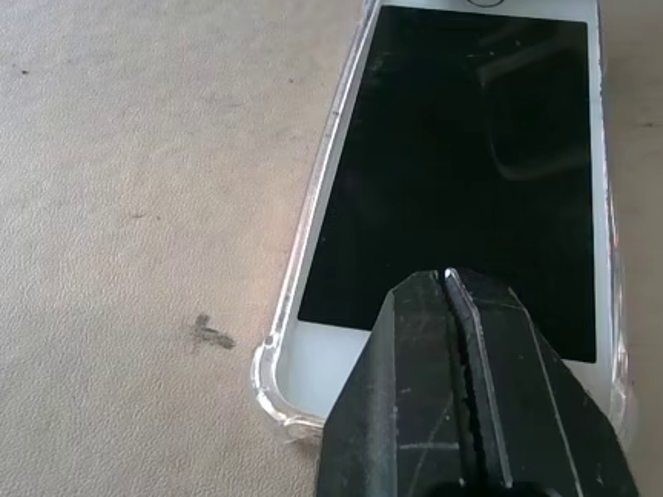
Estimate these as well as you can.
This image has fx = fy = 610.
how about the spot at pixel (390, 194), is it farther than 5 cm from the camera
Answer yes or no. Yes.
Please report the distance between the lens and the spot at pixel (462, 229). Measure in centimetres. Approx. 11.8 cm.
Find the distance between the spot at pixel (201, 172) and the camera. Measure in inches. Approx. 5.2 in.
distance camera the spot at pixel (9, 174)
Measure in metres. Approx. 0.129 m.
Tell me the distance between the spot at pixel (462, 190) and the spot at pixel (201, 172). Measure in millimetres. Approx. 55 mm.
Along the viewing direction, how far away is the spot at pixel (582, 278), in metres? Approx. 0.111 m.
